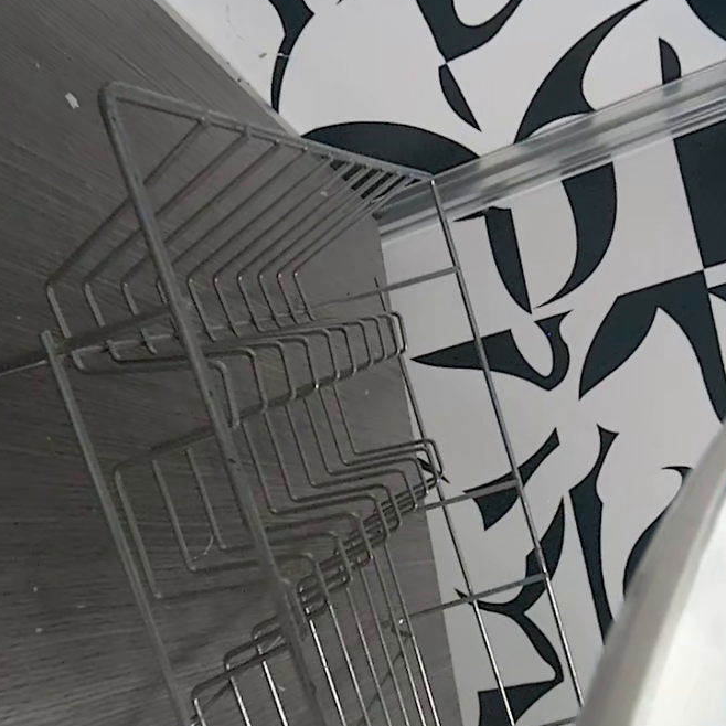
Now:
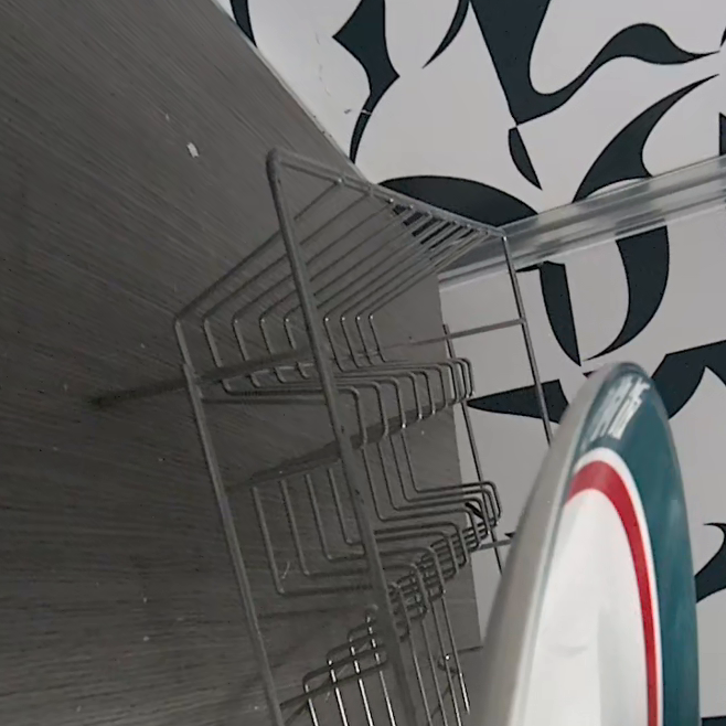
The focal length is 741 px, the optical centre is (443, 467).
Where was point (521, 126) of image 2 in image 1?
[451, 62]
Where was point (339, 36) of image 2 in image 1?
out of view
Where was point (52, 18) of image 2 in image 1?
out of view
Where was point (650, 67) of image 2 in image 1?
out of view
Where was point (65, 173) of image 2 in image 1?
out of view
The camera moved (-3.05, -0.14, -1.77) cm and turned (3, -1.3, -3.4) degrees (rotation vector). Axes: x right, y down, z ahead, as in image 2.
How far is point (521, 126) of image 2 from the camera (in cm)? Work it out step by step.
In image 1: (451, 62)
Lens distortion: small, but non-square pixels can throw off triangulation
Estimated depth ≈ 65.0 cm
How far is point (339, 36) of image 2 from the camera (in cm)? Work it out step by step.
In image 1: out of view, so can't triangulate
Estimated depth ≈ 52.4 cm
